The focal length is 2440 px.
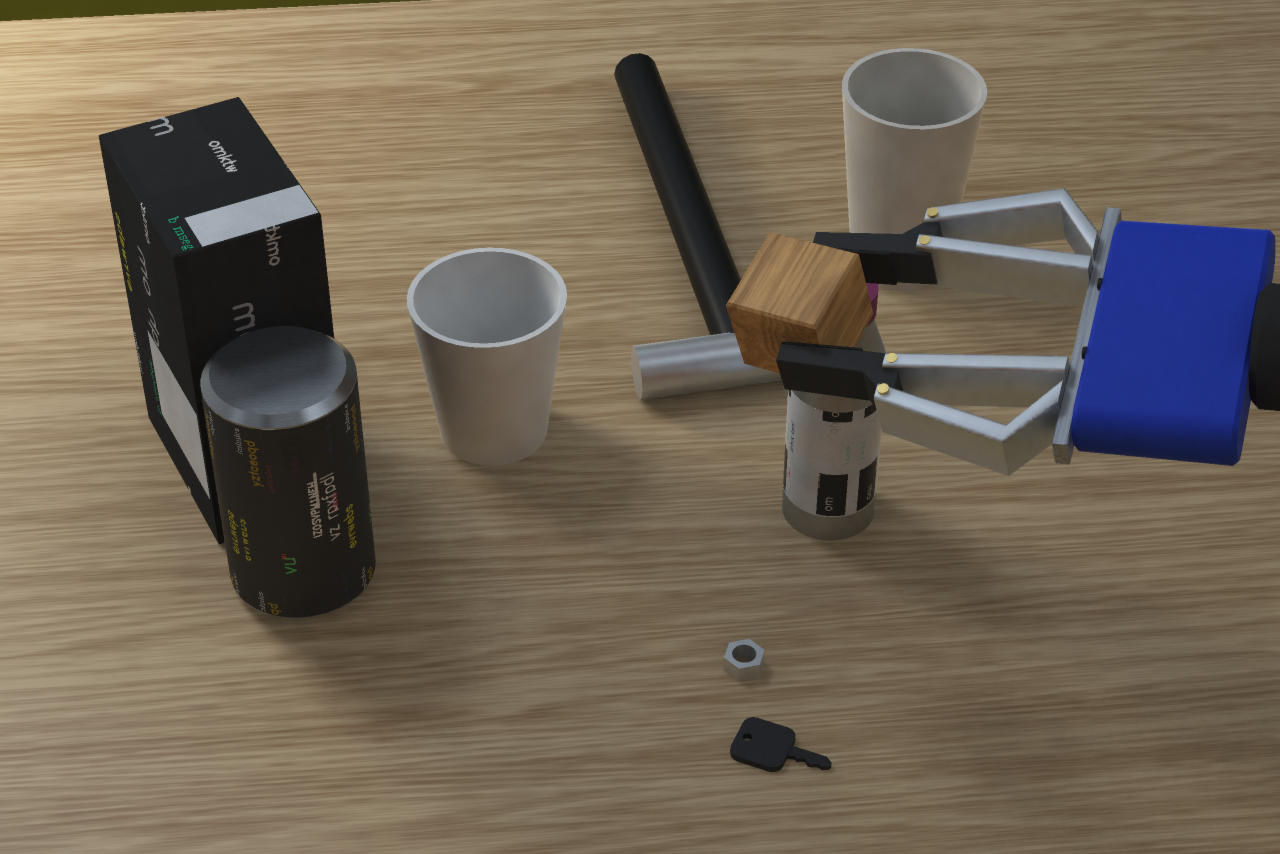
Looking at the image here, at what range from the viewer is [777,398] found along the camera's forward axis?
1205mm

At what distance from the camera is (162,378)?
44.30 inches

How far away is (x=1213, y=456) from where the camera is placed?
899 mm

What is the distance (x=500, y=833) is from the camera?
1001 millimetres

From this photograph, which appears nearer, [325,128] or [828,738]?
[828,738]

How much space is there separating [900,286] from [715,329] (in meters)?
0.113

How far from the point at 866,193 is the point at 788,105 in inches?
7.10

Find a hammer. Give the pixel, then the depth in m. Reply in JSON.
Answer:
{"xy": [694, 246], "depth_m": 1.259}

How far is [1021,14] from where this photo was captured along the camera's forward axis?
1.469 meters

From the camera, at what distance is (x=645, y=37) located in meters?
1.450

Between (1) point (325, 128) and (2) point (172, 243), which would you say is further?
(1) point (325, 128)

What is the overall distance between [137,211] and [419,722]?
252 mm

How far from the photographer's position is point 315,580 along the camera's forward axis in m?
1.073

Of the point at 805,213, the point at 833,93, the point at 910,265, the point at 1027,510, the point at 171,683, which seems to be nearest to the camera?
the point at 910,265

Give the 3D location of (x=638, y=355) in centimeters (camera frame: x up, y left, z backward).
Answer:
(3.5, 0.1, -118.8)

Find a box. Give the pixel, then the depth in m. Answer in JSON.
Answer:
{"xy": [208, 261], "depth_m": 1.025}

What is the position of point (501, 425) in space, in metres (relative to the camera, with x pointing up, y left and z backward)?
(0.001, 0.065, -1.147)

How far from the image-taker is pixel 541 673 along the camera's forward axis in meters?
1.068

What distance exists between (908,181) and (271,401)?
1.199 ft
